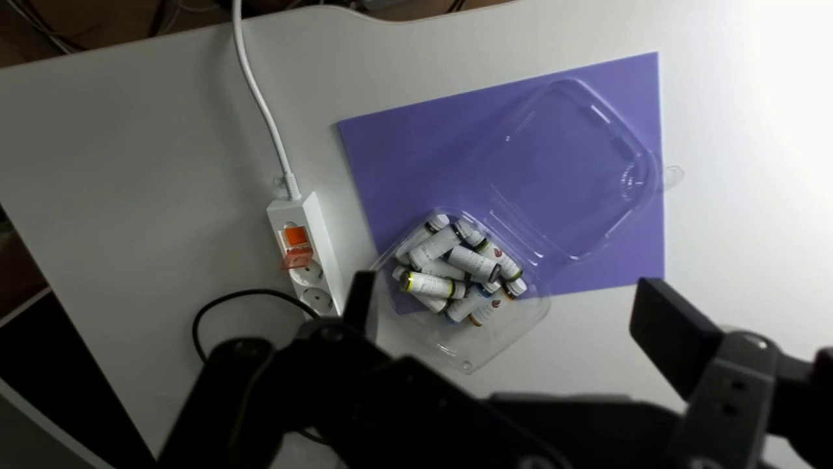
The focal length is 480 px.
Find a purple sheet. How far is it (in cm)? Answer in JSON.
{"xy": [403, 139], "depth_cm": 52.1}
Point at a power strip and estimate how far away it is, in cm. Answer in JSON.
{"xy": [293, 213], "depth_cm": 53.2}
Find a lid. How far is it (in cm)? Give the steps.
Position in the image: (565, 167)
Opposite edges: (496, 232), (621, 119)
Apparent size = sqrt((621 - 496)^2 + (232 - 119)^2) = 169 px
Physical size: about 17.5 cm
Depth = focal length * physical size / apparent size = 480 * 17.5 / 169 = 49.7 cm
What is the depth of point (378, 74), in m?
0.495
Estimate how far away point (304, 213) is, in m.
0.530
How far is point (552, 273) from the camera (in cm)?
57.7
